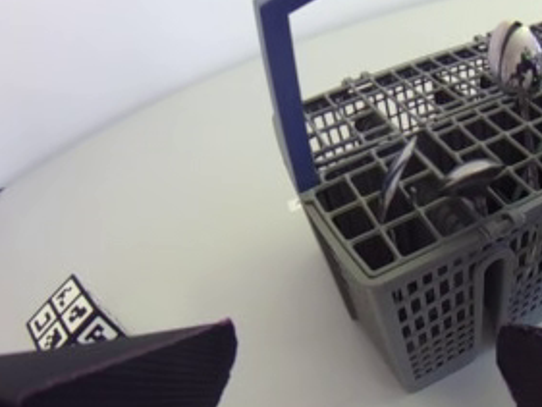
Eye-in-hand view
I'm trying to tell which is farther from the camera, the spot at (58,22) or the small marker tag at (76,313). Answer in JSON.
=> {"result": "spot at (58,22)"}
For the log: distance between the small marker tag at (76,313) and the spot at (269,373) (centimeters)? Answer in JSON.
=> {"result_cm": 14.5}
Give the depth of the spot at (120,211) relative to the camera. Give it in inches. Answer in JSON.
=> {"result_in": 18.9}
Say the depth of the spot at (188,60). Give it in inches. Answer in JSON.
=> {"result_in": 26.2}
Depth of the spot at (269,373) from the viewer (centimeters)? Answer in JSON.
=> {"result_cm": 27.1}
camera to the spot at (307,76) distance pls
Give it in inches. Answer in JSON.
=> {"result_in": 22.2}
